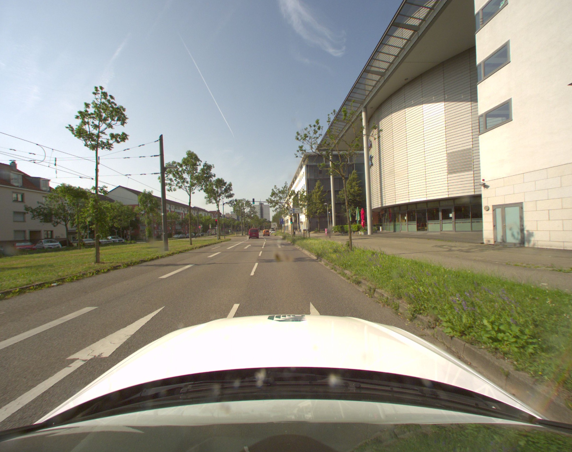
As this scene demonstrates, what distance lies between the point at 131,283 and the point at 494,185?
1769cm

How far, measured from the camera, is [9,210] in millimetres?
34432

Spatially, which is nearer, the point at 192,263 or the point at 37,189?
the point at 192,263

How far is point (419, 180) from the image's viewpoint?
23662 millimetres

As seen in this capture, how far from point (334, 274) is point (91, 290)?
707 centimetres

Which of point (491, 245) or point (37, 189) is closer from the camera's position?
point (491, 245)

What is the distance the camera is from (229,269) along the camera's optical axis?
897cm

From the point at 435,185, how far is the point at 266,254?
1843cm

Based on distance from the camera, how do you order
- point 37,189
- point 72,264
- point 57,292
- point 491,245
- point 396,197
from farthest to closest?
1. point 37,189
2. point 396,197
3. point 491,245
4. point 72,264
5. point 57,292

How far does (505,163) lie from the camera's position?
39.8ft

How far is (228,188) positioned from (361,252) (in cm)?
3005

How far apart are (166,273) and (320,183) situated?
5322 centimetres

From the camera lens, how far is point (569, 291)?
3951 millimetres

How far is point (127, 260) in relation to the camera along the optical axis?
11251 mm

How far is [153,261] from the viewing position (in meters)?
12.0

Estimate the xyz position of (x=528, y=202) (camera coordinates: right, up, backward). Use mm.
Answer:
(11642, 1117, -11137)

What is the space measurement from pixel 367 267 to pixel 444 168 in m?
20.5

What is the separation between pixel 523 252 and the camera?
9655mm

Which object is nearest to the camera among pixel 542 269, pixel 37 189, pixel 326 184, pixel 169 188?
pixel 542 269

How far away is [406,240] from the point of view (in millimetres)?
18494

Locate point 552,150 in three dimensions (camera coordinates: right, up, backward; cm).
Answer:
(1160, 324, -1015)

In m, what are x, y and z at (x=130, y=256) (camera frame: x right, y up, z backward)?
(-9.66, -1.85, -13.95)

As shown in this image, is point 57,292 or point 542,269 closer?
point 57,292
